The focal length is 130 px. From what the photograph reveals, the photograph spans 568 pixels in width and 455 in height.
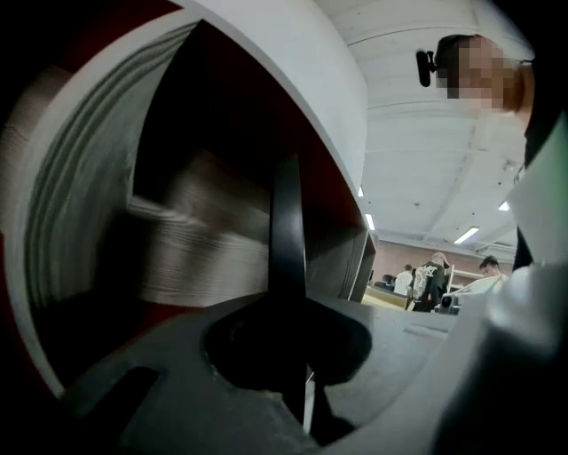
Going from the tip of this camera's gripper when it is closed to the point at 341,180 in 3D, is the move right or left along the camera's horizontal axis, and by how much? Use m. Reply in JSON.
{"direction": "right", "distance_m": 0.046}

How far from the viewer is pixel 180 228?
13.5 centimetres

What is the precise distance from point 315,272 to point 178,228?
242 mm

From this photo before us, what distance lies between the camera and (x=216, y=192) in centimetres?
16.1

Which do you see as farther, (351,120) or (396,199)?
(396,199)

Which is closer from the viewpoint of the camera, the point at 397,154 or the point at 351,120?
the point at 351,120

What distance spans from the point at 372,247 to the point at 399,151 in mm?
2195

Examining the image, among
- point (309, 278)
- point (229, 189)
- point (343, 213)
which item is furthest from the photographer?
point (309, 278)

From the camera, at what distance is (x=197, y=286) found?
0.155m

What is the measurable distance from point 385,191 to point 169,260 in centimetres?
343.7

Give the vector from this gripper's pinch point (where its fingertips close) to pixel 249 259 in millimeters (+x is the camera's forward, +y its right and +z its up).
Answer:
(102, -65, -2)

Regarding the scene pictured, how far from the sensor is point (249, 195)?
0.196m

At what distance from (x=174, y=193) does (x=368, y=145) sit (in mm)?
2427

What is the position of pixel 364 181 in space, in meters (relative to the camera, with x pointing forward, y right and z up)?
(2.539, 1.692, 0.944)

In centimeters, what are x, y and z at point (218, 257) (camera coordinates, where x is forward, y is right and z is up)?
(17.4, -9.3, -4.4)

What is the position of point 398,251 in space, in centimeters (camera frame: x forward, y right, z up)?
(454.0, 468.7, -104.2)

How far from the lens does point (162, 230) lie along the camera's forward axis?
0.121m

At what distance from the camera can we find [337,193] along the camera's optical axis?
0.146m

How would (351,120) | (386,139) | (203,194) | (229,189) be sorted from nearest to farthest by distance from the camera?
(203,194) < (229,189) < (351,120) < (386,139)

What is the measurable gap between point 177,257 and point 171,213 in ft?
0.173

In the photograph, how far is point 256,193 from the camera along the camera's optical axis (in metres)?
0.204

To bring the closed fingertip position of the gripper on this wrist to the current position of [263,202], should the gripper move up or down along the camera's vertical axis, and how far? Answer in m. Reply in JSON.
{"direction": "up", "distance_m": 0.092}

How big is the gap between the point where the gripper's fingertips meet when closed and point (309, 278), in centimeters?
16.7

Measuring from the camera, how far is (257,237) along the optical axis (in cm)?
21.7

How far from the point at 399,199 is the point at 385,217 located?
119.4cm

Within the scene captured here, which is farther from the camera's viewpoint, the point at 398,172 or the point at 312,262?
the point at 398,172

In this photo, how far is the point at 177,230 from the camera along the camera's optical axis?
133mm
